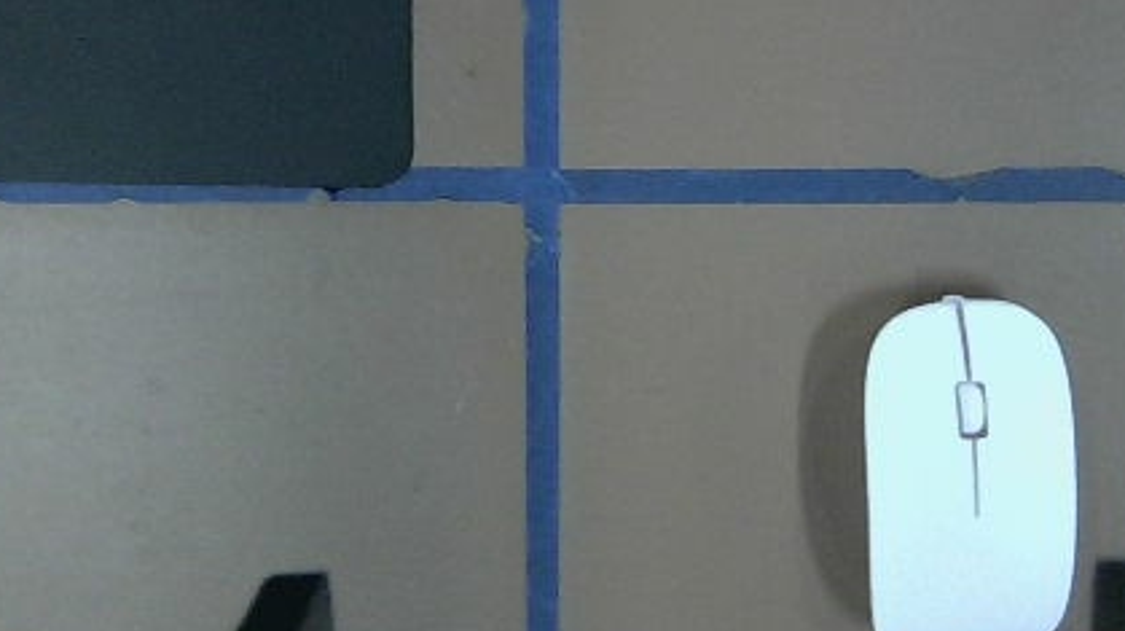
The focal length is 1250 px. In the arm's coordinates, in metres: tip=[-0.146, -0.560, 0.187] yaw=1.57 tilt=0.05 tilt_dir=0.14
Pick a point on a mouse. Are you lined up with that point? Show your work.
Mouse: pixel (967, 387)
Spot straight below the gripper: (650, 237)
Offset right in the image ≈ 0.085 m
Offset up in the image ≈ -0.039 m
Image right, in the arm's axes = (cos(yaw), sin(yaw)) = (cos(1.57), sin(1.57)) = (0.001, 1.000)
Image up, in the arm's axes = (-sin(yaw), cos(yaw)) = (-1.000, 0.001)
Move = offset right · image right + offset up · image up = 0.085 · (0.001, 1.000) + (-0.039) · (-1.000, 0.001) = (0.039, 0.085) m
Target = tip + move = (-0.146, -0.560) + (0.039, 0.085) = (-0.107, -0.475) m
Distance to move = √(0.039² + 0.085²) = 0.094 m
Lined up (within 0.02 m)? 0.094 ≥ 0.02, so no
